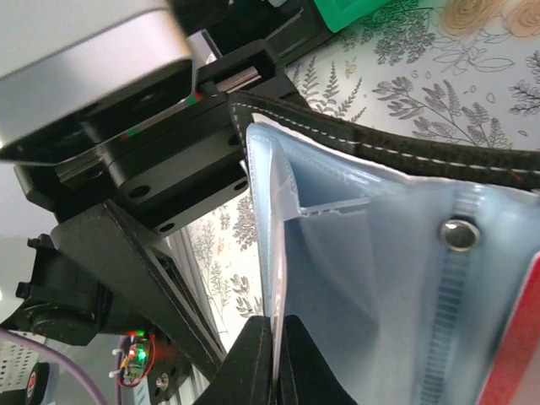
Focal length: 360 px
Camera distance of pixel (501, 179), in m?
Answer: Seen from the camera, pixel (501, 179) lies at a depth of 0.060 metres.
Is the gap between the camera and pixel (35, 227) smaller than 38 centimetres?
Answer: No.
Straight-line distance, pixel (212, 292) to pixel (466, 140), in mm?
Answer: The distance from pixel (212, 292) to pixel (466, 140) is 259 millimetres.
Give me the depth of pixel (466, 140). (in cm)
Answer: In camera coordinates, pixel (466, 140) has a depth of 20.4 centimetres.
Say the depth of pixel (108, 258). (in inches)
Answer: Pixel (108, 258) has a depth from the camera of 4.4 inches.
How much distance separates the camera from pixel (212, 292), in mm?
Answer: Seen from the camera, pixel (212, 292) lies at a depth of 357 millimetres.
